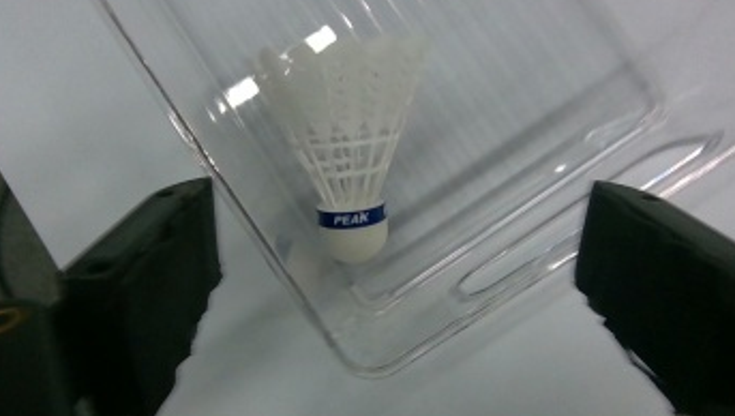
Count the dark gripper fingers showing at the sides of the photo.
Two.
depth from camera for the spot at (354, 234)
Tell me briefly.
The camera is 16.3cm from the spot at (354, 234).
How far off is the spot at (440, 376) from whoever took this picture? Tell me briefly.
About 19.5cm.
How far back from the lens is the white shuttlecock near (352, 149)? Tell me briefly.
Depth: 15.9cm.
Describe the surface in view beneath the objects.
A plain, pale grey-white surface.
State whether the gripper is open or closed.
Open.
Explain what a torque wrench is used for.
A torque wrench is used to tighten a bolt or nut to a specific torque.
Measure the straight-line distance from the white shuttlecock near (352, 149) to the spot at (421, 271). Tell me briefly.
About 6.4cm, straight-line.
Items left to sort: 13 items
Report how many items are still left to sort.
There are 13 items left to sort.
